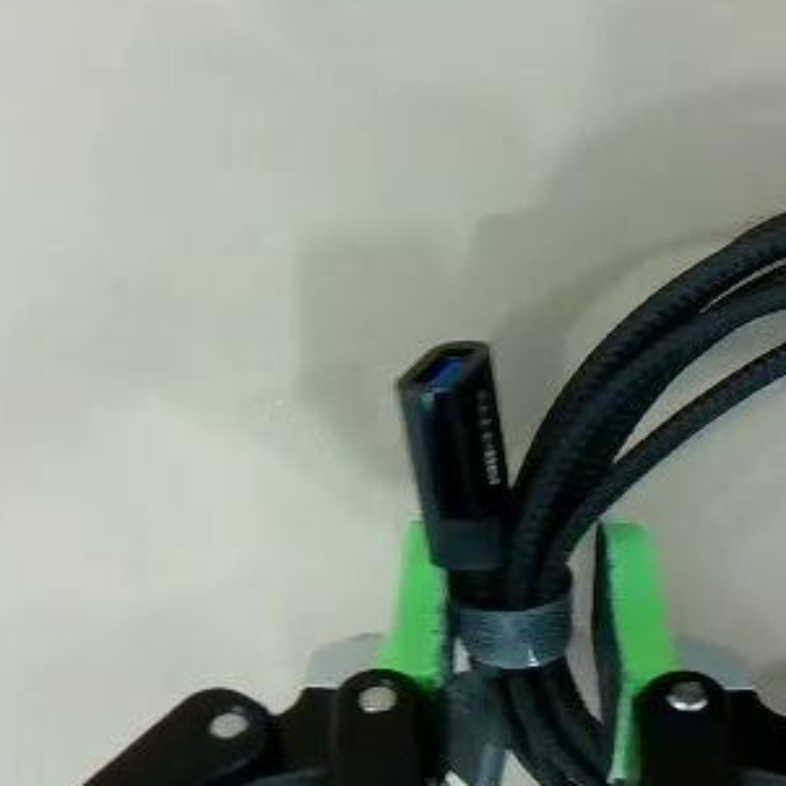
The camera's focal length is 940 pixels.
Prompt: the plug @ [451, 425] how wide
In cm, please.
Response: About 1.2 cm

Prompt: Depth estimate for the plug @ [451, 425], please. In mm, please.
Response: About 118 mm

